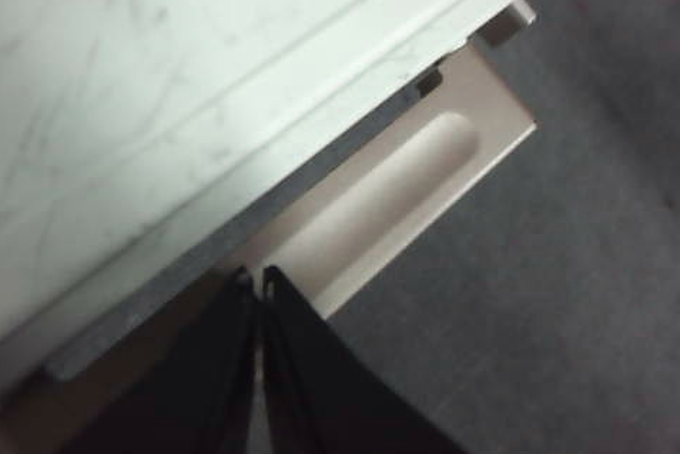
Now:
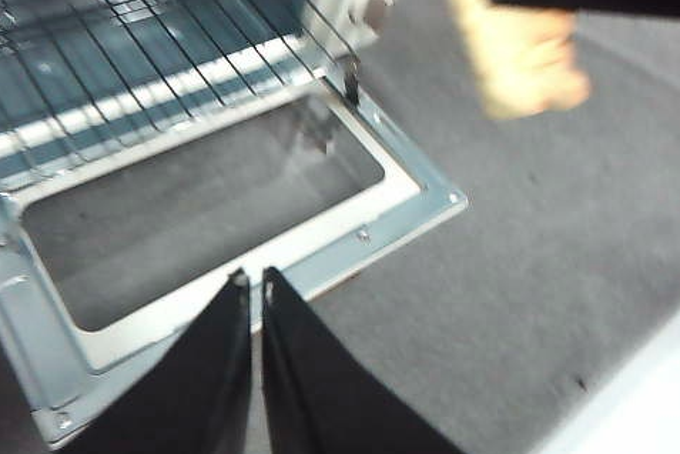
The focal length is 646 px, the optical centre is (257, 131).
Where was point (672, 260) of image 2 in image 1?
out of view
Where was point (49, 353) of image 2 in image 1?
out of view
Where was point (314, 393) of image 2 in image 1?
on the gripper
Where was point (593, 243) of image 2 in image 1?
out of view
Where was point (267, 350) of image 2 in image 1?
on the gripper
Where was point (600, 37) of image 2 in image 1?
out of view
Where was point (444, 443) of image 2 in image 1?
on the gripper
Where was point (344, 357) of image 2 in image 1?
on the gripper
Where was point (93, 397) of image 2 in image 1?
out of view
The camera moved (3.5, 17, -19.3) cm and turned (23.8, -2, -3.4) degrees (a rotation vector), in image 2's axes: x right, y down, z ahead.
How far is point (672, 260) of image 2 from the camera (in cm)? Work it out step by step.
In image 1: out of view, so can't triangulate
Estimated depth ~ 49.4 cm
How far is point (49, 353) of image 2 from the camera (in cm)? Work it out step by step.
In image 1: out of view, so can't triangulate
Estimated depth ~ 31.2 cm
